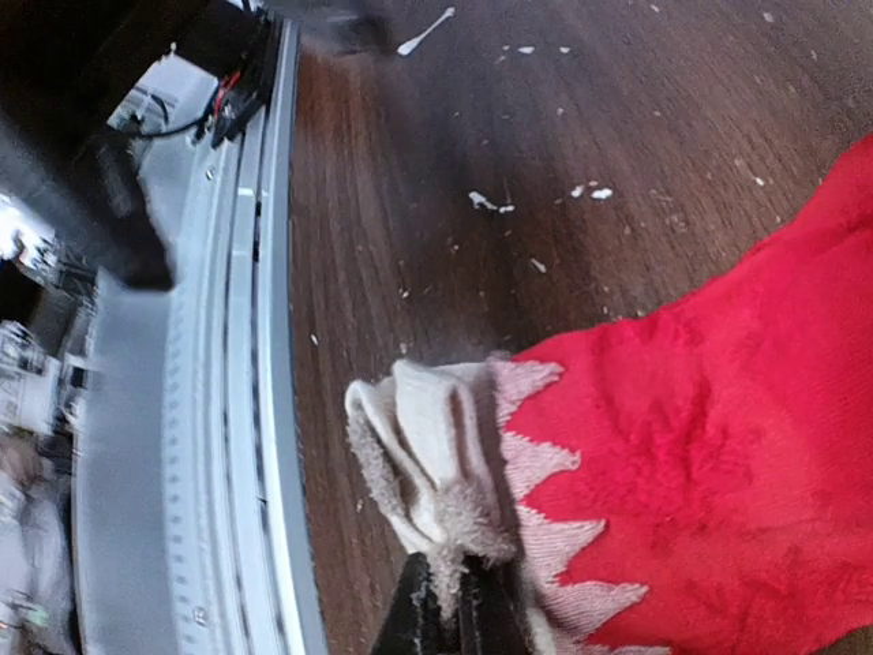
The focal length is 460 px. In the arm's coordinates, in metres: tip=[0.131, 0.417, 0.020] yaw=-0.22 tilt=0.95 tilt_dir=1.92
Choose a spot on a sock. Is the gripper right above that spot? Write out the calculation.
Sock: at (686, 446)
Spot straight below the gripper: (479, 565)
Offset right in the picture ~ 0.053 m
Offset up in the picture ~ 0.024 m
Picture right, in the arm's axes = (cos(yaw), sin(yaw)) = (cos(-0.22), sin(-0.22)) = (0.976, -0.218)
Picture up, in the arm's axes = (-sin(yaw), cos(yaw)) = (0.218, 0.976)
Move = offset right * picture right + offset up * picture up = 0.053 * (0.976, -0.218) + 0.024 * (0.218, 0.976) = (0.057, 0.012) m
Goal = tip + move = (0.131, 0.417) + (0.057, 0.012) = (0.188, 0.429) m
Distance to move = sqrt(0.057**2 + 0.012**2) = 0.058 m
Lined up (within 0.02 m)? 0.058 >= 0.02, so no
